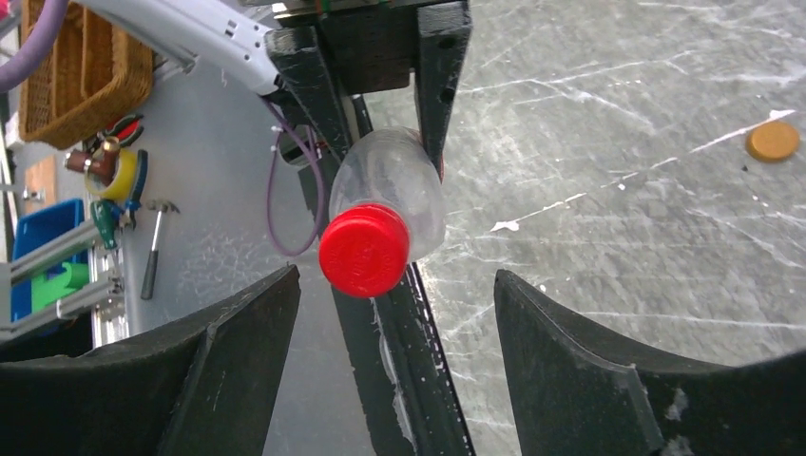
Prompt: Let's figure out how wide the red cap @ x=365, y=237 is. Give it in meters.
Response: 0.031 meters

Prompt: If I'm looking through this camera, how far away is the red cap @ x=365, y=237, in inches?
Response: 5.6 inches

